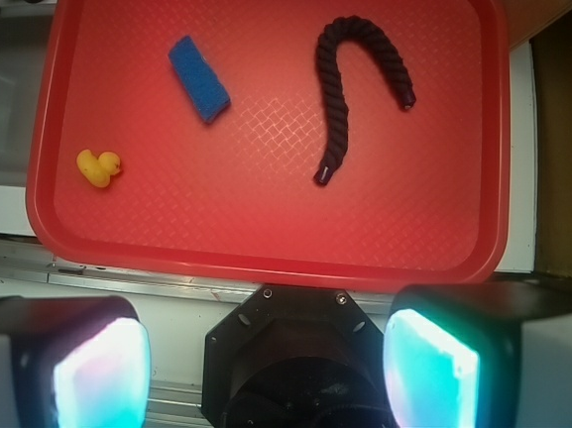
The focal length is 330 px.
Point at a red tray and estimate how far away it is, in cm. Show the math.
Position in the image: (273, 249)
Edge pixels: (36, 122), (508, 122)
Apparent size = 508 - 36 = 472 px
True size: about 42.1 cm
Distance from the camera = focal length * true size / apparent size = 330 * 42.1 / 472 = 29.4 cm
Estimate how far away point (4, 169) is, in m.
0.292
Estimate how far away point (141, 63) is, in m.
0.293
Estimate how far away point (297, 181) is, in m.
0.286
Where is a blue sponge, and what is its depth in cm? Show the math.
Position in the image: (200, 79)
Edge pixels: (177, 41), (219, 114)
Apparent size = sqrt((219 - 177)^2 + (114 - 41)^2) = 84 px
True size: about 7.3 cm
Distance from the camera = focal length * true size / apparent size = 330 * 7.3 / 84 = 28.7 cm
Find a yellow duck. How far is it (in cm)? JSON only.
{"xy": [98, 168], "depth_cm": 26.6}
